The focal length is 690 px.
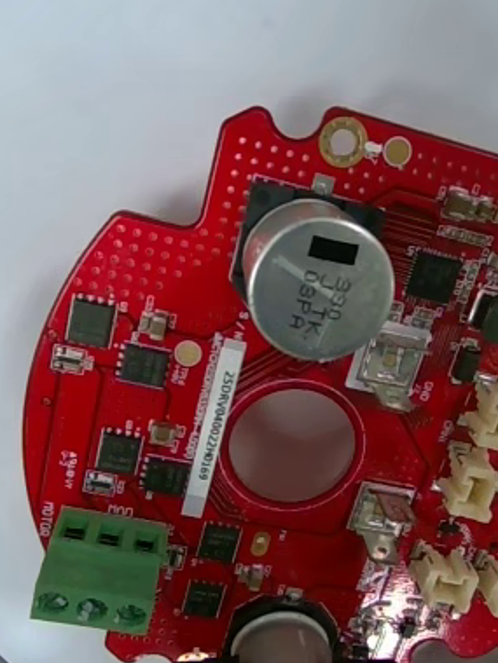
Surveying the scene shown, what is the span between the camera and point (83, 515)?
0.102m

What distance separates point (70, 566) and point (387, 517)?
0.048m

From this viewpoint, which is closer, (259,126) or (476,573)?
(259,126)

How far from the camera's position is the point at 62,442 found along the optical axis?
9.9 centimetres

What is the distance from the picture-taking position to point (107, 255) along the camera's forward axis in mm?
91

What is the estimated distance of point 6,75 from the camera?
96mm

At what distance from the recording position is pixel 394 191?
0.090 meters

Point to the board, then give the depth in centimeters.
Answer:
(411,341), 9.7 centimeters

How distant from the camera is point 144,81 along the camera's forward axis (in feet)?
0.325

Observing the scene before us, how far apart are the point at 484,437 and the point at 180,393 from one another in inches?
1.78

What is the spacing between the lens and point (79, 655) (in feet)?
0.431

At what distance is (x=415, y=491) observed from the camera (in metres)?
0.105

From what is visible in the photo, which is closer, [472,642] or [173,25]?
[173,25]

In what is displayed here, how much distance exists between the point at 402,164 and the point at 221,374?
38 millimetres

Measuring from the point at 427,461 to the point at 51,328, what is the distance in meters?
0.058

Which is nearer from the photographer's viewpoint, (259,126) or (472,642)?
(259,126)

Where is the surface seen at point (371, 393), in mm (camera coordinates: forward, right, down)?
(100, 18, 9)

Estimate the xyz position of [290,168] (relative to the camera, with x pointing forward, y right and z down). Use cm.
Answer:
(8.9, 0.5, -2.1)
